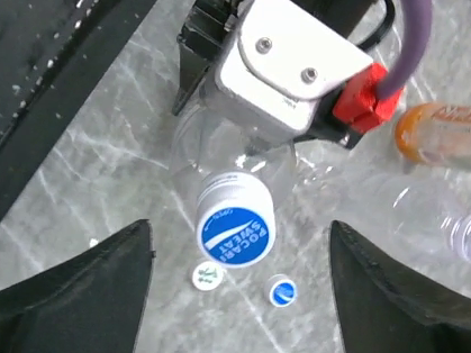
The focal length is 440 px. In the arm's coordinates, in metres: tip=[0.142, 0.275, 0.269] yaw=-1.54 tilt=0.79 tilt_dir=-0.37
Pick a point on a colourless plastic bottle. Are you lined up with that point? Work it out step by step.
Colourless plastic bottle: pixel (232, 179)
Spot straight below the gripper: (228, 223)
Offset right in the picture: about 0.005 m
Offset up in the picture: about 0.015 m
Picture right, in the arm's axes = (cos(yaw), sin(yaw)) = (cos(-1.54), sin(-1.54)) = (0.031, -1.000)
Picture up, in the arm's axes = (-sin(yaw), cos(yaw)) = (1.000, 0.031)
Move = offset right * picture right + offset up * picture up = 0.005 * (0.031, -1.000) + 0.015 * (1.000, 0.031) = (0.015, -0.005) m
New position = tip + move = (0.142, 0.275) + (0.015, -0.005) = (0.157, 0.270) m
Distance to move = sqrt(0.015^2 + (-0.005)^2) = 0.016 m
Lined up (within 0.02 m)? 0.016 < 0.02, so yes
